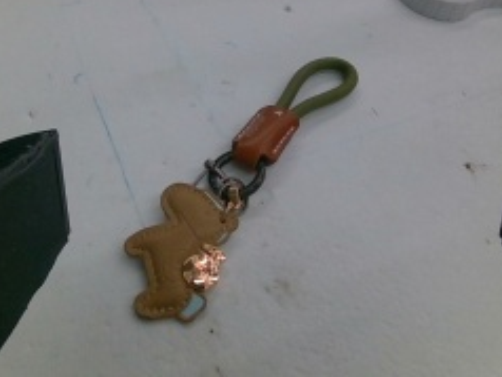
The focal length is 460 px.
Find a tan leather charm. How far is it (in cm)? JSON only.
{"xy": [174, 245], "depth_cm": 18.7}
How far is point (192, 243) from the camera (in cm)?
18.8
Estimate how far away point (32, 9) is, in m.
0.29
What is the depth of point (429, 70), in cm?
29.3
